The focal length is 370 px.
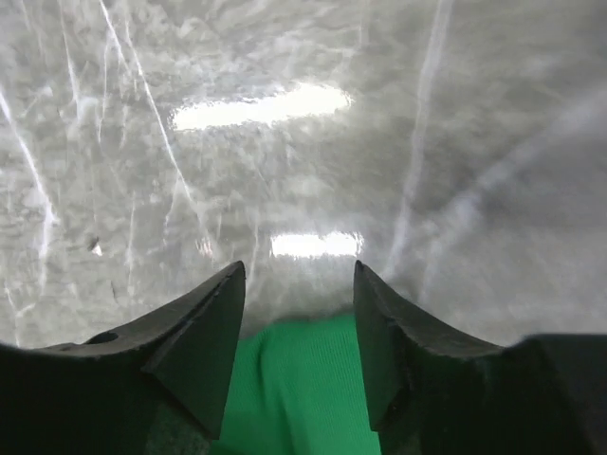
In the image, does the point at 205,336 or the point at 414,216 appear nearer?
the point at 205,336

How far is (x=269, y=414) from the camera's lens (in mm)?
221

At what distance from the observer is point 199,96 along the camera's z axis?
0.646ft

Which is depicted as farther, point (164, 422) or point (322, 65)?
point (322, 65)

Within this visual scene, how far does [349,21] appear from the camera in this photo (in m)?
0.17

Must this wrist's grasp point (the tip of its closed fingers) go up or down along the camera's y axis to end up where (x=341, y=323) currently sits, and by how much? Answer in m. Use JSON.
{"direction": "down", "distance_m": 0.033}

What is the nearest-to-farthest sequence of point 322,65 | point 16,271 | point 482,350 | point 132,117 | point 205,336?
point 482,350, point 205,336, point 322,65, point 132,117, point 16,271

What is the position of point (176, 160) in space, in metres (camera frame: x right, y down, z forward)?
(-0.077, -0.037, 0.214)

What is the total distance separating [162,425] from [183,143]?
0.17 metres

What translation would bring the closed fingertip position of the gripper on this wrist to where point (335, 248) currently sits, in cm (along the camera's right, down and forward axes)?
(1.9, -0.6, 5.5)

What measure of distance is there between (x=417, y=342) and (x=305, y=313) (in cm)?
15.8

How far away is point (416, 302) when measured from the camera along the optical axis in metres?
0.20

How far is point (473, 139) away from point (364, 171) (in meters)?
0.05

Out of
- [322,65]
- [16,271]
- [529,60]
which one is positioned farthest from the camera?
[16,271]

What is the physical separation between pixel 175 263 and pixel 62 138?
10.5cm

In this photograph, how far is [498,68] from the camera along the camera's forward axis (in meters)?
0.16

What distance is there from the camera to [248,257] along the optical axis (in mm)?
222

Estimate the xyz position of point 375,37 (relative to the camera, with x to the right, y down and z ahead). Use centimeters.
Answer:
(2.9, -8.4, 16.5)

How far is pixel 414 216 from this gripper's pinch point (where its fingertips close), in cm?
7.2

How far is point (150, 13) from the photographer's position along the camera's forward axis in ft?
0.62

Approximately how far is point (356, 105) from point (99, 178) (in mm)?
167

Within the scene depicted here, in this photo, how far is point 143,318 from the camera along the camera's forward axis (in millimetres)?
90

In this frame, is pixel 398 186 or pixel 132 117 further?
pixel 132 117

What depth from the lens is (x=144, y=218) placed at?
0.23 metres

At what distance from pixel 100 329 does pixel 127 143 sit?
0.15m

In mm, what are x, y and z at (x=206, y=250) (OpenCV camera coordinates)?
(-64, 15, 229)

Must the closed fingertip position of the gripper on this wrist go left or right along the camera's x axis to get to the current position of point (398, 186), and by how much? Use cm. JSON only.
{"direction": "right", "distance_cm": 4.9}
